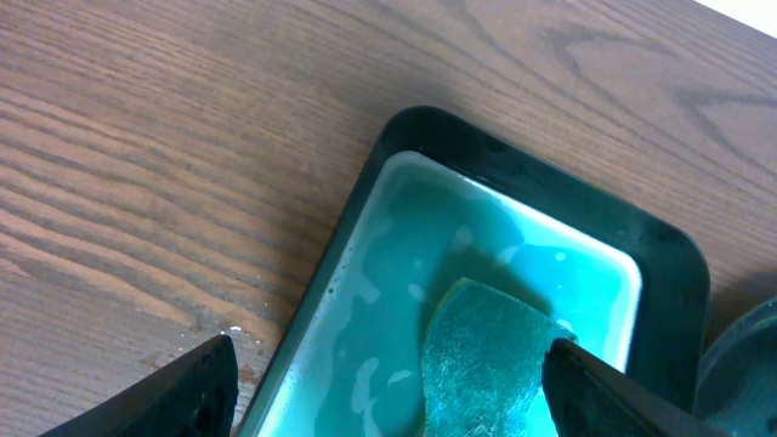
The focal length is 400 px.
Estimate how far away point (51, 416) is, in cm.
16.4
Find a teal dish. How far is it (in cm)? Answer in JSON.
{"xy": [465, 210], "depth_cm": 22.3}
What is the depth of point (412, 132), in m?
0.21
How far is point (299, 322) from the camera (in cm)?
18.8
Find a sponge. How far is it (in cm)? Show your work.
Location: (492, 335)
Endpoints: (425, 341), (531, 400)
Span in pixels = √((531 - 425)² + (400 - 341)²) = 121 px
Physical span ≈ 5.3 cm
Depth = focal length × physical span / span in pixels = 400 × 5.3 / 121 = 17.5 cm
